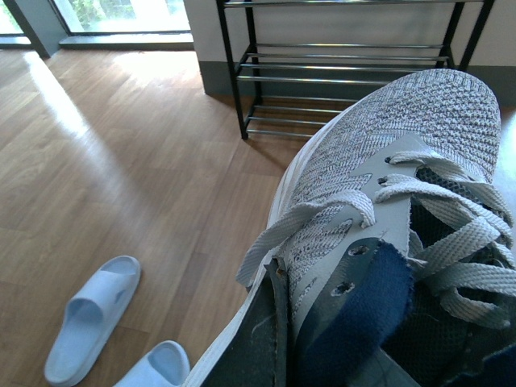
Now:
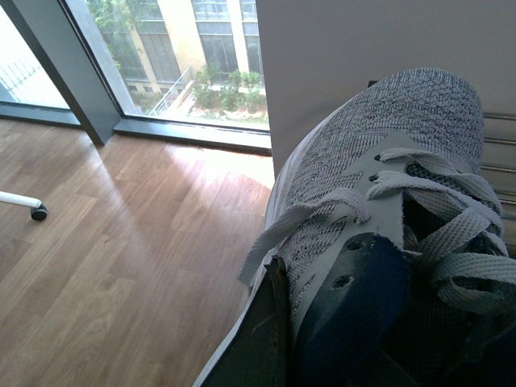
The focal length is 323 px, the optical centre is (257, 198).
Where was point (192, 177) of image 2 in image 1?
hidden
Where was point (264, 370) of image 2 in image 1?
on the gripper
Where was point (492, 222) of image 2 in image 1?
on the gripper
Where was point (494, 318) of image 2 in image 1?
on the gripper
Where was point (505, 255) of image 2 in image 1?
on the gripper
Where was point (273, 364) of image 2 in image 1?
on the gripper
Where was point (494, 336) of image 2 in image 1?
on the gripper
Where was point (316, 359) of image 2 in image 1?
on the gripper
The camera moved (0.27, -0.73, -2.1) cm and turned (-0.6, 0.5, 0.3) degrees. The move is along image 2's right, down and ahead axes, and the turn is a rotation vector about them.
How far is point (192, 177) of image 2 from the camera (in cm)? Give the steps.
Same point in image 1: hidden, so can't triangulate
Depth ≈ 123.0 cm
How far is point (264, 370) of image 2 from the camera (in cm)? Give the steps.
Same point in image 1: it moves with the camera, so can't triangulate
Depth ≈ 6.1 cm
